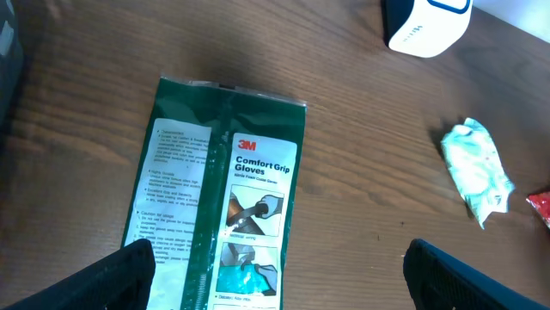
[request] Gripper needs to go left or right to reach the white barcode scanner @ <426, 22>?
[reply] Right
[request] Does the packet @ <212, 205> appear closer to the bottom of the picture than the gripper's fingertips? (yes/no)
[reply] No
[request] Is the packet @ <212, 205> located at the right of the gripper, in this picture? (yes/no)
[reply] No
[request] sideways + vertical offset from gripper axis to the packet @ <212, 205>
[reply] 0.052 metres to the left and 0.066 metres down
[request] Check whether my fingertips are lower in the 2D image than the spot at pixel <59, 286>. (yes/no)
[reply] No
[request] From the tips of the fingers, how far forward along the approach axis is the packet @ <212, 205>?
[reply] 0.118 metres
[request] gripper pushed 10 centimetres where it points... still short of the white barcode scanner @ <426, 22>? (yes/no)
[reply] Yes
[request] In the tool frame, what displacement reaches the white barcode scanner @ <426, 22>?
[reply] 0.179 metres to the right, 0.069 metres up and 0.295 metres forward
